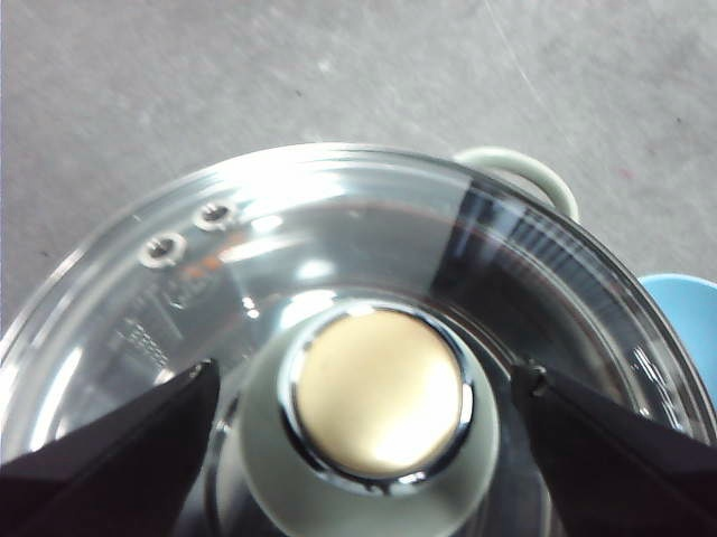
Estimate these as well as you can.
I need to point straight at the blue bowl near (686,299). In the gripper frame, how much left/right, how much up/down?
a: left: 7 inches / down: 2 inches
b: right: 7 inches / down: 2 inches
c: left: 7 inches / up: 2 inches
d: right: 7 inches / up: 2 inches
b
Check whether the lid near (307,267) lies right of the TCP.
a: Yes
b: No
b
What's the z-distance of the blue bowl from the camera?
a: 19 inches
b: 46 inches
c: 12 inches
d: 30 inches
c
